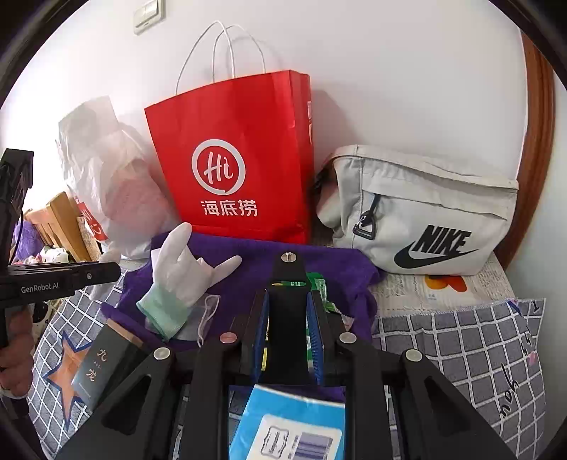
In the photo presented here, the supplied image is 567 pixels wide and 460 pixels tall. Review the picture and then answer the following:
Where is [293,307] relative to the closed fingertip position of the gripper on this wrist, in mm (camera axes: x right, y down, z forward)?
(2, 0, -13)

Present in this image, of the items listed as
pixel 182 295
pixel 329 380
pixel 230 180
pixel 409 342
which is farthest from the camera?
pixel 230 180

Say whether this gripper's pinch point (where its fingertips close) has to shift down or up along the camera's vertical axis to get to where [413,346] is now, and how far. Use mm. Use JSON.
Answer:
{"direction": "down", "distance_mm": 91}

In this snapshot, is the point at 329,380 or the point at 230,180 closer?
the point at 329,380

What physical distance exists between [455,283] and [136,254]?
1.857 feet

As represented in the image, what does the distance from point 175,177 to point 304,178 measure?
0.660 feet

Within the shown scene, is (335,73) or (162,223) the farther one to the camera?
(162,223)

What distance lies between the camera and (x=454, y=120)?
259 millimetres

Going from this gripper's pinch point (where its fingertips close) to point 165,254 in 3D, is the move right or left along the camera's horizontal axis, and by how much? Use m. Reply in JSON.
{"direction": "left", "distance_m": 0.151}

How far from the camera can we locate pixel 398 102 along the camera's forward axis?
0.273 m

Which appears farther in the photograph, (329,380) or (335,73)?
(335,73)

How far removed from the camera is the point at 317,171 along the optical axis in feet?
1.173

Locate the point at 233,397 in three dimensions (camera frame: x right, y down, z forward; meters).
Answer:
(-0.059, 0.170, 0.186)

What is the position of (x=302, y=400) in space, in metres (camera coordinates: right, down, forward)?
(0.012, 0.128, 0.141)

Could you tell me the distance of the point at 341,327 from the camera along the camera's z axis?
0.275 feet

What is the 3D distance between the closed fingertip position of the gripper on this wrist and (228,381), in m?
0.073

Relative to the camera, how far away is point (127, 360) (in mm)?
163

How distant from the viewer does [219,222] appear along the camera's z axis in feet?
1.117

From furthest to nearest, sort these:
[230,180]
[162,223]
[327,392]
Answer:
[162,223]
[230,180]
[327,392]

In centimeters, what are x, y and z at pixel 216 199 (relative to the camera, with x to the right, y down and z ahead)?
(-10.8, -6.2, 31.2)

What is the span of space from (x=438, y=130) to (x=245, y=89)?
325mm

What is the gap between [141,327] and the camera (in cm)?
21.7

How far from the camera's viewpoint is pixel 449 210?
0.232 metres

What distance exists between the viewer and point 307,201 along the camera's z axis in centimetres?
31.8

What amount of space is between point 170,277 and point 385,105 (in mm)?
411

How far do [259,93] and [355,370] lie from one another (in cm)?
26.3

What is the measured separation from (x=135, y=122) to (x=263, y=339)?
0.527 metres
